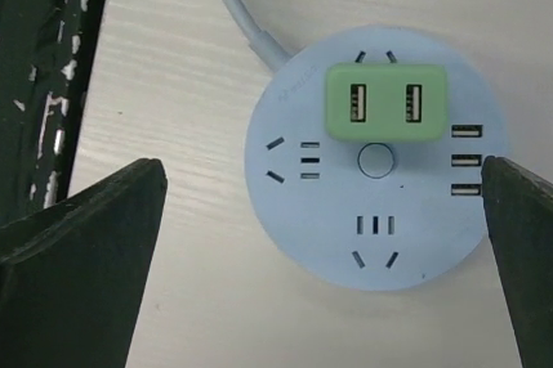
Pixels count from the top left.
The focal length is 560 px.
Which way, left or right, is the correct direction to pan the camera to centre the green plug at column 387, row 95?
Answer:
right
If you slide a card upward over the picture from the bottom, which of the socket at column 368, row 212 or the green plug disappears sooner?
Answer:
the socket
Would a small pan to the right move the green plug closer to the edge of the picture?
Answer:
no
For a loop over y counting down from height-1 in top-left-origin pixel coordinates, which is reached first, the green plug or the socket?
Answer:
the socket
